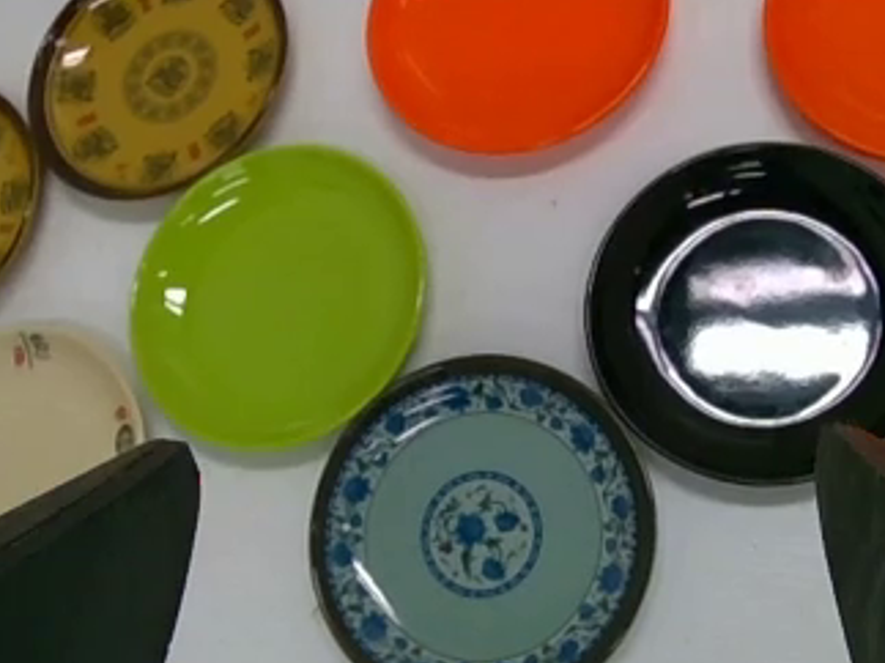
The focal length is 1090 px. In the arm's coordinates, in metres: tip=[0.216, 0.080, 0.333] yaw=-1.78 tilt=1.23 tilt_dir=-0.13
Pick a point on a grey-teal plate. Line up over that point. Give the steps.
Grey-teal plate: pixel (483, 535)
Spot straight below the gripper: (710, 624)
Error right in the image ≈ -0.094 m
Error up in the image ≈ 0.039 m
Image right, in the arm's axes = (cos(yaw), sin(yaw)) = (cos(-1.78), sin(-1.78)) = (-0.208, -0.978)
Image up, in the arm's axes = (-sin(yaw), cos(yaw)) = (0.978, -0.208)
Move = error right × image right + error up × image up = -0.094 × (-0.208, -0.978) + 0.039 × (0.978, -0.208) = (0.058, 0.084) m
Target = tip + move = (0.216, 0.080) + (0.058, 0.084) = (0.274, 0.164) m
Length of the move = √(0.058² + 0.084²) = 0.102 m
Lined up to begin with (within 0.02 m)? 0.102 ≥ 0.02, so no
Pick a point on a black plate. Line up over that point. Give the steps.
Black plate: pixel (765, 313)
Spot straight below the gripper: (710, 624)
Error right in the image ≈ 0.033 m
Error up in the image ≈ 0.129 m
Image right, in the arm's axes = (cos(yaw), sin(yaw)) = (cos(-1.78), sin(-1.78)) = (-0.208, -0.978)
Image up, in the arm's axes = (-sin(yaw), cos(yaw)) = (0.978, -0.208)
Move = error right × image right + error up × image up = 0.033 × (-0.208, -0.978) + 0.129 × (0.978, -0.208) = (0.119, -0.059) m
Target = tip + move = (0.216, 0.080) + (0.119, -0.059) = (0.335, 0.021) m
Length of the move = √(0.119² + (-0.059)²) = 0.133 m
Lined up to begin with (within 0.02 m)? 0.133 ≥ 0.02, so no
